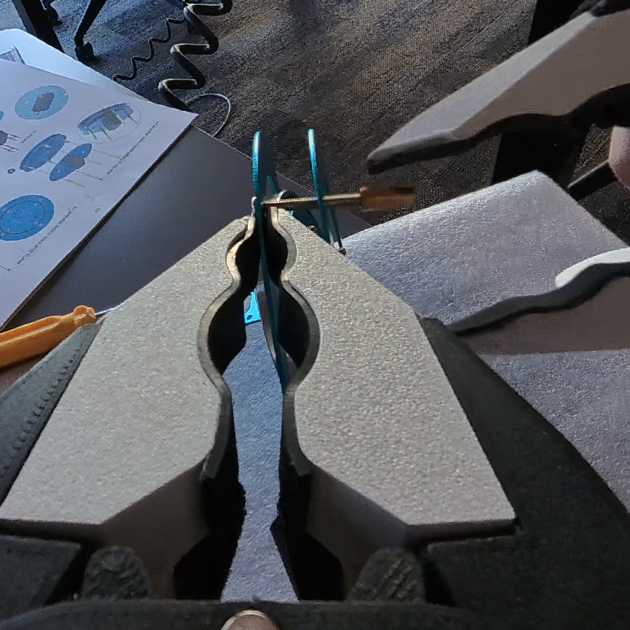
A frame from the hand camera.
Input: What depth would a depth sensor at the camera report for the thin blue metal disc assembly at <260, 171>? Use centimetres. Leave out the unit.
Output: 15.1
Input: What depth would a depth sensor at the camera report for the small orange-handled screwdriver at <22, 339>? Use centimetres. Leave out the unit.
Output: 25.5
Input: What depth would a depth sensor at the camera report for the dark table at <152, 216>? Use centimetres. Leave out the unit.
Output: 31.6
Input: What depth would a depth sensor at the camera report for the surface at <152, 408>? Use centimetres. Leave out the unit.
Output: 7.9
Input: What depth would a depth sensor at the camera report for the brass standoff at <380, 199>? Use centimetres. Leave out the unit.
Output: 14.6
Input: What depth would a depth sensor at the camera report for the surface at <9, 490>? Use centimetres. Leave out the unit.
Output: 6.7
Input: depth check: the surface at <240, 198> beyond the surface at <71, 457>? (yes/no)
Output: Yes
Input: Find the real distance, not the image one, between the surface at <125, 517> and the brass standoff at <380, 199>. Use centimetres. Leave out the unit.
Output: 10.6
